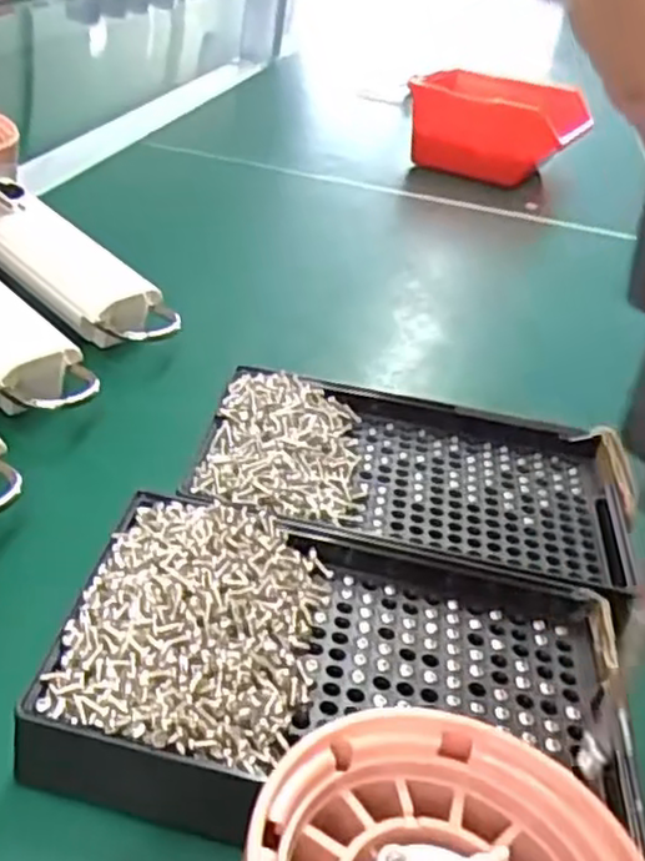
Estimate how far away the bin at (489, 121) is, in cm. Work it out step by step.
Edges: (410, 96), (593, 126)
Real size ≈ 14.6 cm
Apparent size = sqrt((593 - 410)^2 + (126 - 96)^2) = 185 px
Focal length ≈ 870 px
Distance from the camera = focal length * real size / apparent size = 870 * 14.6 / 185 = 68.7 cm
